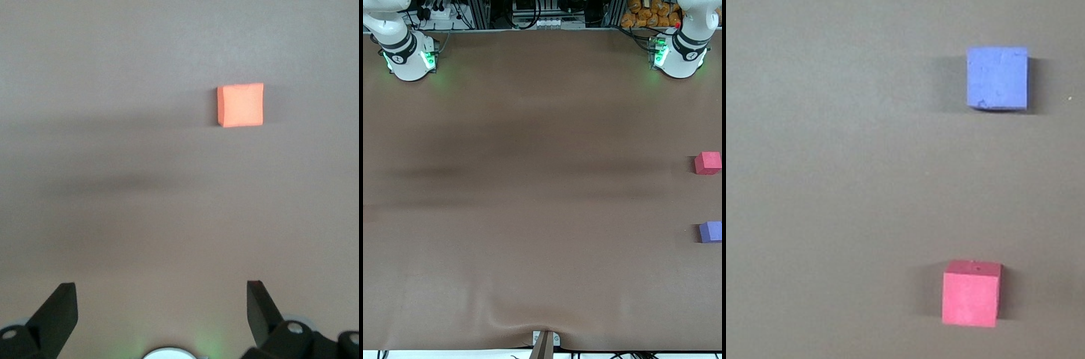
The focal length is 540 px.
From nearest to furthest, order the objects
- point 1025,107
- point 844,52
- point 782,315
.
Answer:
point 1025,107, point 844,52, point 782,315

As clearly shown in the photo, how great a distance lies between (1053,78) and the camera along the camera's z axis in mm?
596

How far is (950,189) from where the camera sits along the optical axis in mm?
631

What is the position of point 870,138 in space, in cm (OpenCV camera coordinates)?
(-3.7, -4.6, 64.6)

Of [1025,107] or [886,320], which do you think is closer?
[1025,107]

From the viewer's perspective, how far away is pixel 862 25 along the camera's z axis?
638mm

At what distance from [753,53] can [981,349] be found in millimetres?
434

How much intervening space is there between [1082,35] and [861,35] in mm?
246

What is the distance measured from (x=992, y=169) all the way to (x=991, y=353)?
226mm

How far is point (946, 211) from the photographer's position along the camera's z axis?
634mm

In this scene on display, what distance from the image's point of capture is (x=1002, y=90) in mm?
554

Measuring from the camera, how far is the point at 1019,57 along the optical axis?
1.797 feet

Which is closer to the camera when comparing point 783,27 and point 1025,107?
point 1025,107

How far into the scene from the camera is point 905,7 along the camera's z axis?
62.6cm

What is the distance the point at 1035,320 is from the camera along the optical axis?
2.038ft

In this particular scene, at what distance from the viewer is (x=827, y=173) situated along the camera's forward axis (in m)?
0.661

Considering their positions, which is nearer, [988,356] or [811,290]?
[988,356]

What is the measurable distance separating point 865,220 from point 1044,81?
263mm

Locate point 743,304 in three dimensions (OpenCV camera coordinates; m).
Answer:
(-0.197, 0.156, 0.698)

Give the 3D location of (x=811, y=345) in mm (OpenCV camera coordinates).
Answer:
(-116, 209, 684)

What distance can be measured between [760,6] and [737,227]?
0.836ft

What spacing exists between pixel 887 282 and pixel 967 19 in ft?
1.035

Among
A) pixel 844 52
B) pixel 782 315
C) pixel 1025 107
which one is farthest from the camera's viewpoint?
pixel 782 315
